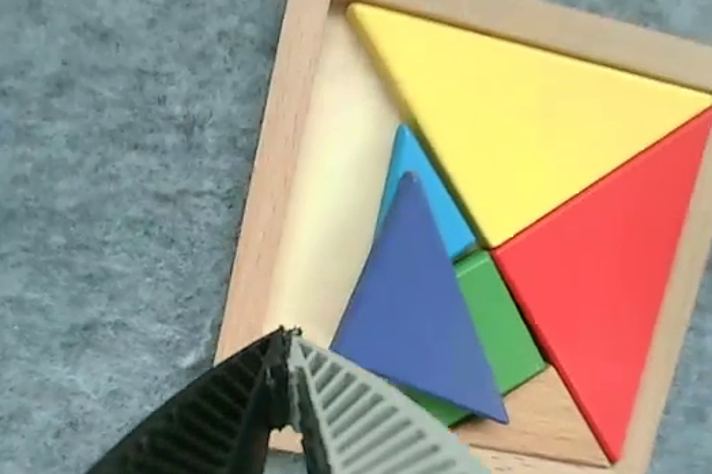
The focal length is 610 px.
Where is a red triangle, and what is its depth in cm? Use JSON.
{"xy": [603, 285], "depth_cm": 15.9}
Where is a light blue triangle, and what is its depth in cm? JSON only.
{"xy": [430, 190], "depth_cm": 15.2}
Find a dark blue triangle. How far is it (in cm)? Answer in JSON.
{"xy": [414, 301], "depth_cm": 15.1}
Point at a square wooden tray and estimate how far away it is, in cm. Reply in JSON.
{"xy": [277, 164], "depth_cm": 14.8}
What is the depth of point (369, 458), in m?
0.089
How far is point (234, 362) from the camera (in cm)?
11.6
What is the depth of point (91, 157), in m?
0.151
